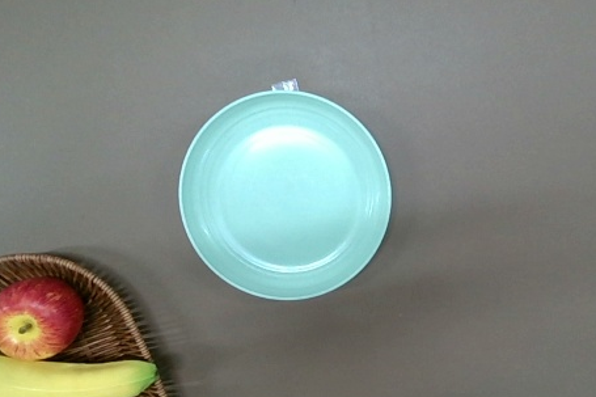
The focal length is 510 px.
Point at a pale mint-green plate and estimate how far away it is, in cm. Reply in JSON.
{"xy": [286, 194], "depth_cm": 49.2}
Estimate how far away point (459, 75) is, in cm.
48.0
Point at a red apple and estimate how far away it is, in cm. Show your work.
Location: (34, 316)
Edge pixels: (36, 278), (36, 359)
Span in pixels = 359 - 278 = 81 px
Actual span ≈ 7.3 cm
Depth = focal length · actual span / span in pixels = 510 · 7.3 / 81 = 46.0 cm
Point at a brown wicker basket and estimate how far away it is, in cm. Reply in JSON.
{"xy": [114, 313], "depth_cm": 49.6}
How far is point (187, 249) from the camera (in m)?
0.51
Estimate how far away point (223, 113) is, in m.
0.46
